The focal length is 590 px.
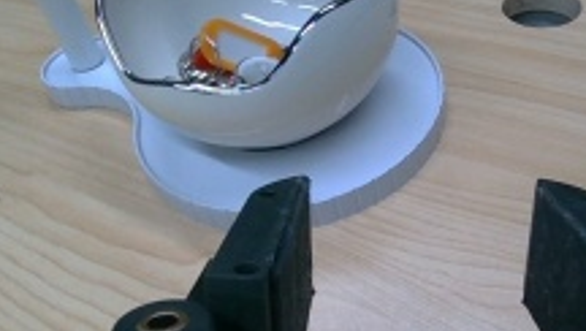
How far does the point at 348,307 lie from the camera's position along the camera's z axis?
0.240 meters

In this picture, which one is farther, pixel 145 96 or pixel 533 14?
pixel 533 14

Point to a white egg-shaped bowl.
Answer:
(248, 31)

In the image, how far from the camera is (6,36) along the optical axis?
18.57 inches

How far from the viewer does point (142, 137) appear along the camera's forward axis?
1.068ft

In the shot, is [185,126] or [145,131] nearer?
[185,126]

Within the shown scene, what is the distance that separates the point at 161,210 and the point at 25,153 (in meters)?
0.108

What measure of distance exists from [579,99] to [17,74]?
359 mm

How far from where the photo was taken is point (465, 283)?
23.5 cm

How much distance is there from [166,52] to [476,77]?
167 mm

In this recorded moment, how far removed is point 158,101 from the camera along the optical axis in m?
0.261

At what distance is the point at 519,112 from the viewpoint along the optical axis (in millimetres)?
301

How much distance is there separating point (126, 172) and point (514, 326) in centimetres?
21.6

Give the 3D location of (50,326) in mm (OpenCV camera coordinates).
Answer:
(-104, 71, 267)

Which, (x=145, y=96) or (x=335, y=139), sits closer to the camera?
(x=145, y=96)

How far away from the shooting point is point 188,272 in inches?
10.70

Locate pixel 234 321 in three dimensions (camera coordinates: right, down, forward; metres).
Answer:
(-0.007, 0.020, 0.075)

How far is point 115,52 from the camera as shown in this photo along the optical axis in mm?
272
